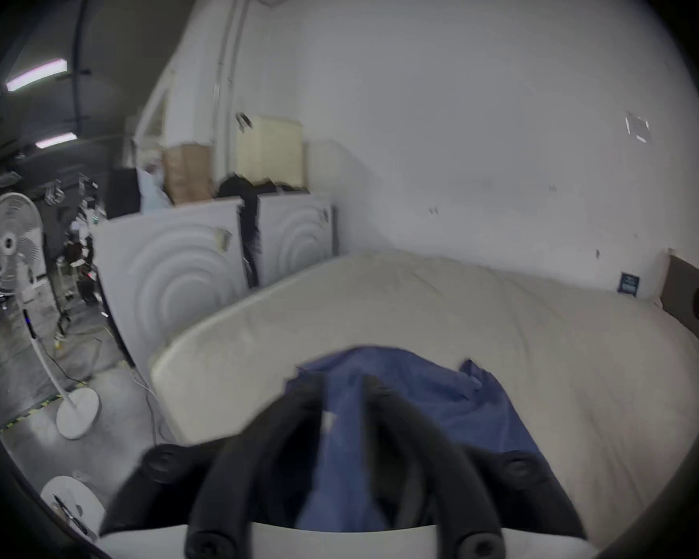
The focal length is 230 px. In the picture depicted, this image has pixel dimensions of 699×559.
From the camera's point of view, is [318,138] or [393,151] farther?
[318,138]

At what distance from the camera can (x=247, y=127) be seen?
3.404 ft

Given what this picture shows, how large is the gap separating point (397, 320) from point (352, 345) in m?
0.148

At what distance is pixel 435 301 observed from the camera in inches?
25.35

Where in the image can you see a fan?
(6,249)

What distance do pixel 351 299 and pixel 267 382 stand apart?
36.3 cm

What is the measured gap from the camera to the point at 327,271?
904 millimetres

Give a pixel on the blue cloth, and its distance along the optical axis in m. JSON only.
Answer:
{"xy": [438, 407], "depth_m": 0.298}

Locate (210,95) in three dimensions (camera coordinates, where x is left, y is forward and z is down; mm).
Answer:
(1064, 1133, -1410)

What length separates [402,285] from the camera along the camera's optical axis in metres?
0.760

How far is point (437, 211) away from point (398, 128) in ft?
1.755

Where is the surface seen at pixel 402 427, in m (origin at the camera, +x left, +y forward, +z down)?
(-0.018, 0.065, 0.050)

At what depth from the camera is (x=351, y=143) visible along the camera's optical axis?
1.271 m

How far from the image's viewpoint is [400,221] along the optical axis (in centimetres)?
128.4

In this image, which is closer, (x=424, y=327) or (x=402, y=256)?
(x=424, y=327)

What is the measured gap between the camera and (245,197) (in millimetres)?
885

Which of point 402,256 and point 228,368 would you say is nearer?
point 228,368

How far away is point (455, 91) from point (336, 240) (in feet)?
4.006

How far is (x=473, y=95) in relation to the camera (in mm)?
802
